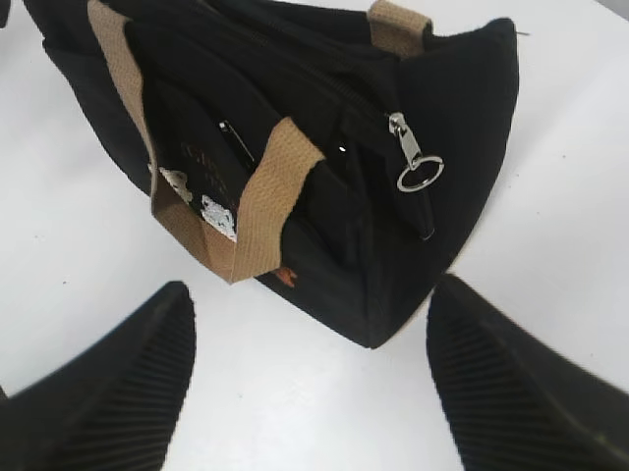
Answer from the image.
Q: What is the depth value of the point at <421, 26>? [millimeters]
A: 192 mm.
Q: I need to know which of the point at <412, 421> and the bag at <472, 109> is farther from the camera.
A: The point at <412, 421>.
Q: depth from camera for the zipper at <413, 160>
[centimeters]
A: 22.9 cm.
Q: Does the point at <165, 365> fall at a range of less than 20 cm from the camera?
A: Yes.
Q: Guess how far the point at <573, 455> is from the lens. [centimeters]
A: 5.9 cm.
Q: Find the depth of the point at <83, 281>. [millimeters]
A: 398 mm.
